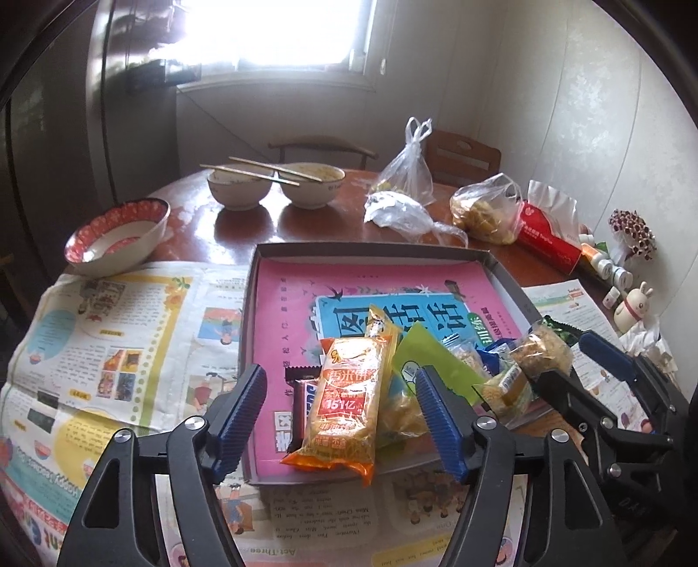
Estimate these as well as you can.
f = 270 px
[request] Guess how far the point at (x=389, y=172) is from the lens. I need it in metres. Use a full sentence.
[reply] Seen from the camera, the point at (x=389, y=172) lies at a depth of 0.469 m.
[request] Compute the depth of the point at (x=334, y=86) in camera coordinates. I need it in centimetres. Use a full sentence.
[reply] The distance between the lens and the point at (x=334, y=86) is 93.0 cm.
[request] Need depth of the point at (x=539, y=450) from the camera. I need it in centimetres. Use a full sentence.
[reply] The distance between the lens and the point at (x=539, y=450) is 5.9 cm.
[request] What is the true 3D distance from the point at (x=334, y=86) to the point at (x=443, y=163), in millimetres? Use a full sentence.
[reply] In the real scene, the point at (x=334, y=86) and the point at (x=443, y=163) are separated by 606 mm, point to point.
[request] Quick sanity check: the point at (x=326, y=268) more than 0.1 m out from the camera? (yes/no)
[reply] yes
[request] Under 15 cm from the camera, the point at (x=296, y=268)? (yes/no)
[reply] no
